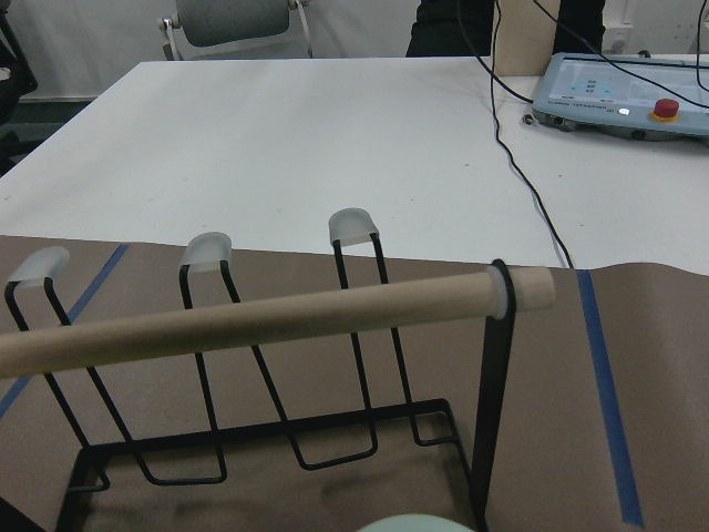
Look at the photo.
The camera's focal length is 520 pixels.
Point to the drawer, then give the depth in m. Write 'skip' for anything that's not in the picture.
skip
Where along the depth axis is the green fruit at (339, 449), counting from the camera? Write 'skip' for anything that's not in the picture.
skip
Judging from the image, how far is the wooden dowel at (278, 321) from the point at (103, 249)? Write 'skip' for anything that's not in the picture.
0.388 m
